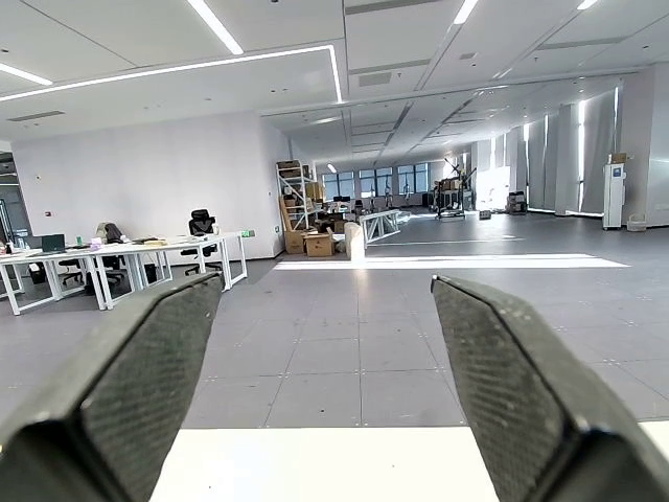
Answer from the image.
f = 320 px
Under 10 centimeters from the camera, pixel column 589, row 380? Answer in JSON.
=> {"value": true}
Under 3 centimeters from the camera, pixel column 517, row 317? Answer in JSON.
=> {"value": false}
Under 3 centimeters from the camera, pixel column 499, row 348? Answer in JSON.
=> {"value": false}
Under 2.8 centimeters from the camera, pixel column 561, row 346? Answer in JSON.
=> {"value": false}
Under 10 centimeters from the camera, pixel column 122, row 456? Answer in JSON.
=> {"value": true}
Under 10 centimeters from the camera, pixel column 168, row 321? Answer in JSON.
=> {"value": true}
